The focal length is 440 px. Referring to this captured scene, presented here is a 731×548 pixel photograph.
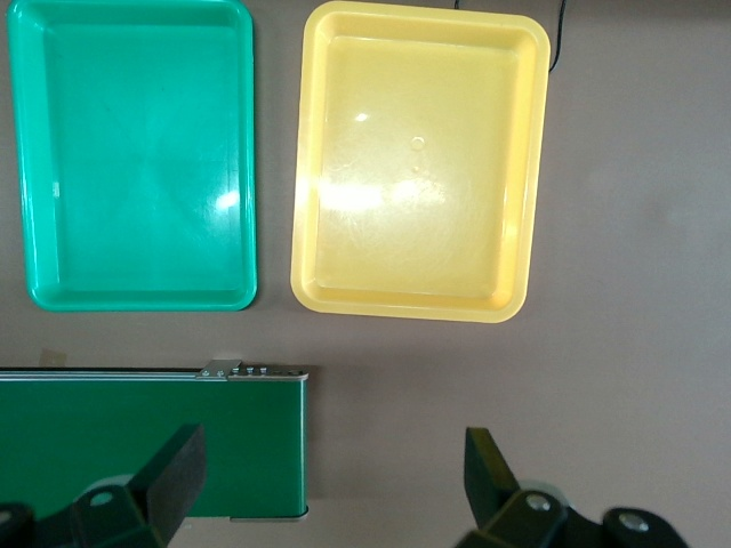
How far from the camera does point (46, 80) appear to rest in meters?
0.486

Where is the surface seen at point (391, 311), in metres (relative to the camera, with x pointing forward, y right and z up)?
(0.499, 0.026, -0.040)

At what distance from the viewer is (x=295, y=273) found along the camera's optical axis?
0.489 meters

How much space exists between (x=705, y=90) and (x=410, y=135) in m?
0.348

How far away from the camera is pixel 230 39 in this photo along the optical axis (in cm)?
48.9

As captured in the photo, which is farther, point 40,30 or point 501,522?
point 40,30

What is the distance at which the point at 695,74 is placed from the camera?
0.508m

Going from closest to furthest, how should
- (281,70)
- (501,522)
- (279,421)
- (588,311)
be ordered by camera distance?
(501,522) < (279,421) < (281,70) < (588,311)

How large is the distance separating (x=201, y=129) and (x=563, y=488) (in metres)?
0.616

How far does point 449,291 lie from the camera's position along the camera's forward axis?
20.56 inches

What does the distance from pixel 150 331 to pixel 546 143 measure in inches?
20.20

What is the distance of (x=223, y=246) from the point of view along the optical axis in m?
0.510

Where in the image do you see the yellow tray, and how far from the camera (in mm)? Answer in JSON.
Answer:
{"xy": [407, 309], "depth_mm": 499}

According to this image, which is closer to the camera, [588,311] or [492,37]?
[492,37]

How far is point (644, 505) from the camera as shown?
0.557 metres

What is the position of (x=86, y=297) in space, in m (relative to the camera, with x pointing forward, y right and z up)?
(0.500, -0.322, -0.025)

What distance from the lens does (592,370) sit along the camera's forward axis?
53.8 cm

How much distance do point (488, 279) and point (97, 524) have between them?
47.4 centimetres
